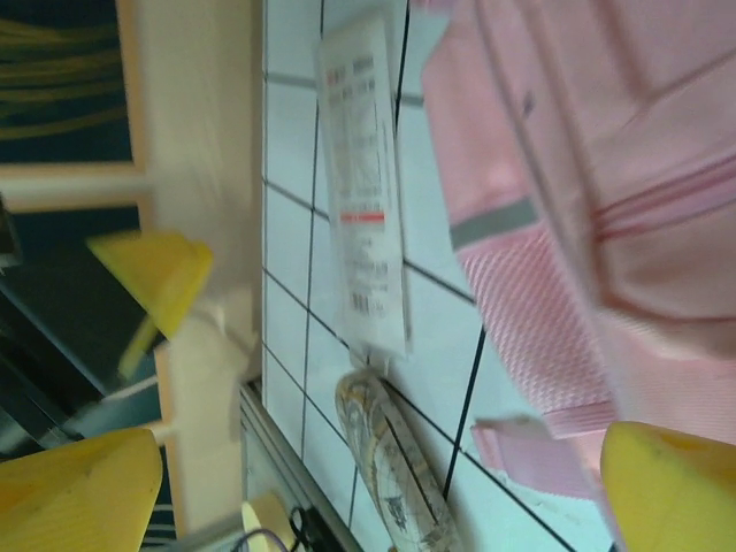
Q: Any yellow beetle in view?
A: Nope
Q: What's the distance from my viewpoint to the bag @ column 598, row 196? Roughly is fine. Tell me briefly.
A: I'd say 0.12m.
